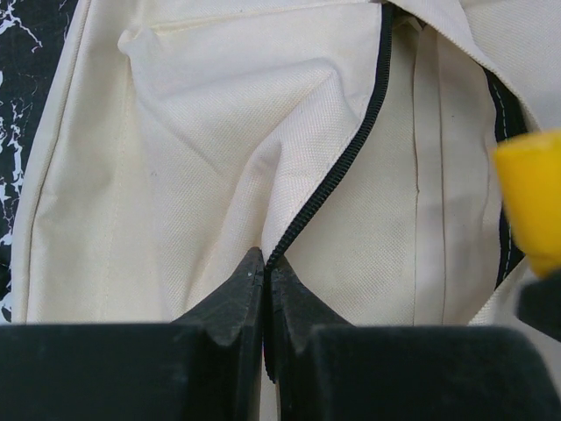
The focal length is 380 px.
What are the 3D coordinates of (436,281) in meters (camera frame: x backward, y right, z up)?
(-0.179, 0.074, -0.034)

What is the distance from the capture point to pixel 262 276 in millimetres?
117

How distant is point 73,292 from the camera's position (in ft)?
0.63

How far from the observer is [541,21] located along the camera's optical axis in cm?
18.5

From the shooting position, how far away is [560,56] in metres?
0.18

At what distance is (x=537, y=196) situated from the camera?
10.9cm

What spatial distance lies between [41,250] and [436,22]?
8.52 inches

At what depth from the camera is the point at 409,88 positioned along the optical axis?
19.9cm

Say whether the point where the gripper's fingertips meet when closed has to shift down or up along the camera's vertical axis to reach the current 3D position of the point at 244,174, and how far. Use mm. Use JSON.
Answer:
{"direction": "up", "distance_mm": 34}

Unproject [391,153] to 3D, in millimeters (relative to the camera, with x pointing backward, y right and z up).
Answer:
(-193, 56, 29)

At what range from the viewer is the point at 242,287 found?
10.2cm

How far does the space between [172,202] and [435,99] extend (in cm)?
14.2

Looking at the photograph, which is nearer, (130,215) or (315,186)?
(315,186)

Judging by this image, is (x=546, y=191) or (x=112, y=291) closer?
(x=546, y=191)

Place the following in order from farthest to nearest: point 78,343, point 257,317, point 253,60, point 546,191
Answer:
1. point 253,60
2. point 546,191
3. point 257,317
4. point 78,343

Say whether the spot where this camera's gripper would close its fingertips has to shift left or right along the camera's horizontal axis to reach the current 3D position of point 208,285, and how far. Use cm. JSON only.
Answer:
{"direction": "left", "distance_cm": 2.8}

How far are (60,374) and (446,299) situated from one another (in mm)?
179

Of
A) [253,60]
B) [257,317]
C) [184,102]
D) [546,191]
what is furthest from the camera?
[253,60]

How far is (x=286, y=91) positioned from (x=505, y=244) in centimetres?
12.4

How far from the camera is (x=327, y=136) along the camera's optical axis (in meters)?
0.14

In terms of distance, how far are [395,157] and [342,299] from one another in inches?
2.99

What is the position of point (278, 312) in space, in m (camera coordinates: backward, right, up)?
(-0.088, -0.001, -0.024)

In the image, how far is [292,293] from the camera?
3.87 inches

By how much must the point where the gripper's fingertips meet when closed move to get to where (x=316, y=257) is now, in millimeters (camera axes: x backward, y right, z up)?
(-33, 22, -3)

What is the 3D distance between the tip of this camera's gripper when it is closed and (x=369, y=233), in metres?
0.06

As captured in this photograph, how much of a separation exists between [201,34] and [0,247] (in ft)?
0.76

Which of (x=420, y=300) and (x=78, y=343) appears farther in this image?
(x=420, y=300)
